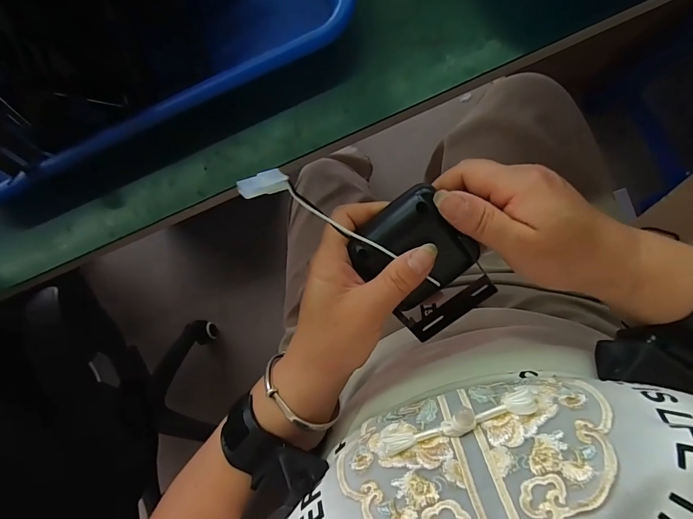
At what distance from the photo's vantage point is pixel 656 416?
6.16 inches

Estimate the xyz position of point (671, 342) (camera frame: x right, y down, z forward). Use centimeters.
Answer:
(19.0, 4.9, 21.2)

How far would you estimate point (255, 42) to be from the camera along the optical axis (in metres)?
0.264

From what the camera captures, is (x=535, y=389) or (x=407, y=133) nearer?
(x=535, y=389)

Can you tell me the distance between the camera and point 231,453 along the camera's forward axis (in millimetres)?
246

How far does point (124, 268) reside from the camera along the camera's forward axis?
40.27 inches

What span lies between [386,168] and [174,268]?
704 millimetres

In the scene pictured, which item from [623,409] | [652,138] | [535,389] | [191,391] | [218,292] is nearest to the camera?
[623,409]

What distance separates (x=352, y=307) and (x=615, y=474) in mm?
138

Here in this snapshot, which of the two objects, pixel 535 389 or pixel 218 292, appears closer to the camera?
pixel 535 389

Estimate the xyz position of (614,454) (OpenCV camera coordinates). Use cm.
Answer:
(10.7, 7.8, 14.4)

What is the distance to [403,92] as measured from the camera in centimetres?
24.8

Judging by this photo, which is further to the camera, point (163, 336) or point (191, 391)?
point (163, 336)

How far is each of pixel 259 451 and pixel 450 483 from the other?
13.2 centimetres

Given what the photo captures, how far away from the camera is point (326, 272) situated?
22.7 cm

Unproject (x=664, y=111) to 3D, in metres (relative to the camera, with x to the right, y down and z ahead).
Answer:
(0.690, -0.320, 0.799)

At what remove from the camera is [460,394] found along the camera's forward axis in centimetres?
20.9

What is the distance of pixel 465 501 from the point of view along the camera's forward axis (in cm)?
15.3

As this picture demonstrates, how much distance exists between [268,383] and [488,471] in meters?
0.141

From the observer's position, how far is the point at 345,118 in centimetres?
25.0

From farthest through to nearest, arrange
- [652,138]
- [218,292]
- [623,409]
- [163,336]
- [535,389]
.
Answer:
[218,292]
[163,336]
[652,138]
[535,389]
[623,409]

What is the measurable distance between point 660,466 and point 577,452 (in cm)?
2.7

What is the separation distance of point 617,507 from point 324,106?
0.831ft
